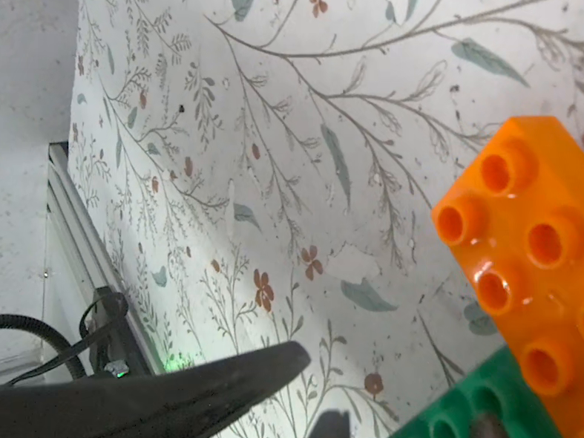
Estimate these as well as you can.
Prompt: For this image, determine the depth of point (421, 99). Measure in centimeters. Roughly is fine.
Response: 16 centimeters.

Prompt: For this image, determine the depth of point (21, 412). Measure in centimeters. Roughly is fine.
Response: 12 centimeters.

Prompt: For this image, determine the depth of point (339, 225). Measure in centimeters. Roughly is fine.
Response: 21 centimeters.

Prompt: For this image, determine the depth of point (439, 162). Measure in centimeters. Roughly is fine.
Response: 16 centimeters.

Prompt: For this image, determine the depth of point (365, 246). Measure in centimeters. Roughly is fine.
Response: 20 centimeters.

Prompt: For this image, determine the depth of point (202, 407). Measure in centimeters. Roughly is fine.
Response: 15 centimeters.

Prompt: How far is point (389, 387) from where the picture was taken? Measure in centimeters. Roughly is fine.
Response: 19 centimeters.

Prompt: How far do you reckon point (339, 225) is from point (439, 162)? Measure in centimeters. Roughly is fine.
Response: 6 centimeters.

